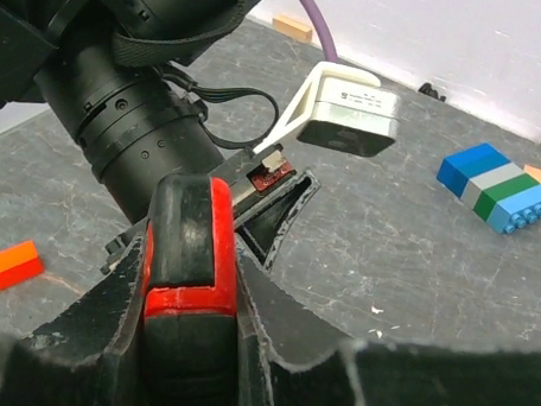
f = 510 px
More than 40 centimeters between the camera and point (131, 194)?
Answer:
no
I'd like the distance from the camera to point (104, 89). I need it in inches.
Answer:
8.9 inches
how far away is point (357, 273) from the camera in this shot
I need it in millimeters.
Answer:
531 millimeters
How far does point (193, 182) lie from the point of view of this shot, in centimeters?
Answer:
9.8 centimeters
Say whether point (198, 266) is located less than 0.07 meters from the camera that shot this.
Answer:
no
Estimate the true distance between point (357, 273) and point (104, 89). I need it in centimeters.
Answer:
36.6 centimeters
